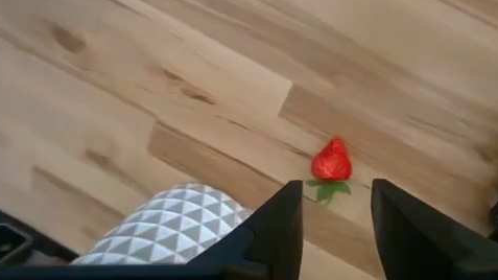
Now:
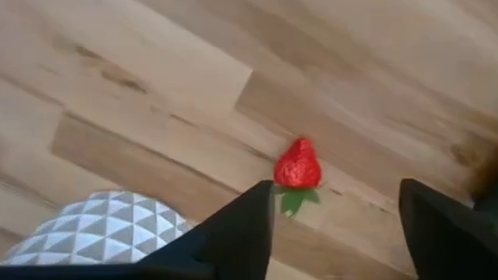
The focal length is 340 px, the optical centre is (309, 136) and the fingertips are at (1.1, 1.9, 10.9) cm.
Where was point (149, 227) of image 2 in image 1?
[215, 211]
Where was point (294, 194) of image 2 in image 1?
[327, 187]
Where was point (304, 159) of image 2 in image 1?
[335, 156]
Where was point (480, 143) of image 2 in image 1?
out of view
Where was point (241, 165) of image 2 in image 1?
[285, 161]
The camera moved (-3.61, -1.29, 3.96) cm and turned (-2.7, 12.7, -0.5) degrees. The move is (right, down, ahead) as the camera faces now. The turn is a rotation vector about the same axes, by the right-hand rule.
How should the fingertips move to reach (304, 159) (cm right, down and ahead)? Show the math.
In image 1: (335, 156)
Lens distortion: small
Without the rotation = (335, 156) rotated by (2.7, -12.7, 0.5) degrees = (259, 140)
Shift in x = 259 - 304 = -45 px
Pixels from centre = 259 - 309 = -50 px
Depth = (focal length * move right - pixels from centre * move ahead) / shift = (340 * (-3.61) - (-50) * 3.96) / (-45) = (-1227.4 - (-198)) / (-45) = -1029.4 / (-45) = 22.9 cm
Right of the camera = (x - centre x) * depth / focal length = (304 - 309) * 22.9 / 340 = -0.3 cm
Down from the camera = (y - centre y) * depth / focal length = (159 - 136) * 22.9 / 340 = 1.5 cm
From the fingertips = (right, down, depth) - fingertips = (-0.3, 1.5, 22.9) - (1.1, 1.9, 10.9) = (-1.4, -0.4, 12.0) cm
If I closed now, would that point be between the fingertips? no
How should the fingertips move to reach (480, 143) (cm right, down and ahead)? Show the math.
In image 1: out of view, so can't triangulate
Depth by eye: about 25.1 cm
Right of the camera = (x - centre x) * depth / focal length = (480 - 309) * 25.1 / 340 = 12.6 cm
Down from the camera = (y - centre y) * depth / focal length = (143 - 136) * 25.1 / 340 = 0.5 cm
From the fingertips = (right, down, depth) - fingertips = (12.6, 0.5, 25.1) - (1.1, 1.9, 10.9) = (11.5, -1.4, 14.2) cm
If I closed now, would that point be between the fingertips? no
